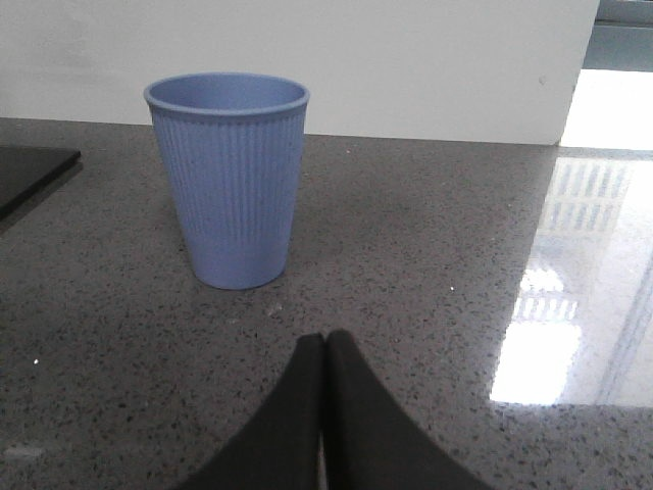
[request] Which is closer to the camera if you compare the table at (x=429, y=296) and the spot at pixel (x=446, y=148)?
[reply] the table at (x=429, y=296)
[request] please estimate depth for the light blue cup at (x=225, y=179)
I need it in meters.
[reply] roughly 0.246 m
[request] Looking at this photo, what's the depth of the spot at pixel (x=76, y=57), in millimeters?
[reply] roughly 514 mm
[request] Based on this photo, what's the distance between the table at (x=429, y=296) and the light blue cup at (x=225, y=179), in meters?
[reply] roughly 0.134 m
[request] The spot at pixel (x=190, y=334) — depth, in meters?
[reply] roughly 0.254 m
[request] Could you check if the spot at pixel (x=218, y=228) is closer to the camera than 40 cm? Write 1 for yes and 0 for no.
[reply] 1
